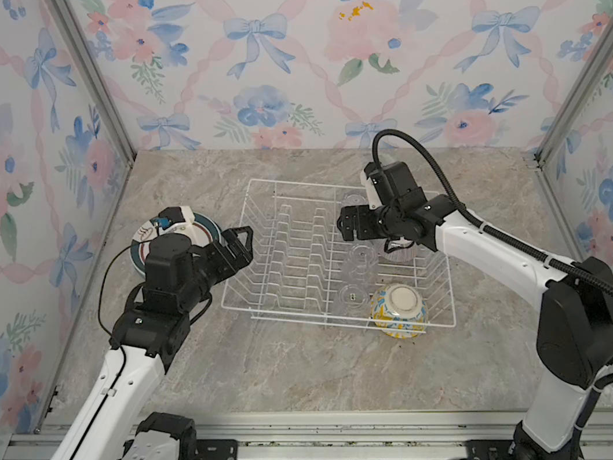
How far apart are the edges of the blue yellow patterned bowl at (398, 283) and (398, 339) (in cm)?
10.8
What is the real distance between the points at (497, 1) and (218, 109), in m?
0.71
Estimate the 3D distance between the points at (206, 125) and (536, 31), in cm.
83.8
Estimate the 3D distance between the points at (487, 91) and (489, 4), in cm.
22.9
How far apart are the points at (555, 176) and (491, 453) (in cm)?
77.5
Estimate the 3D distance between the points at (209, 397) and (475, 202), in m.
0.78
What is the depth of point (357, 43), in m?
1.00
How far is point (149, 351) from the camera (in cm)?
52.8
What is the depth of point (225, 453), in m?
0.76
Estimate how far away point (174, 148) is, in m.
1.25
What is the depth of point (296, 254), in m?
1.02
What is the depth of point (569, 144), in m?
1.16
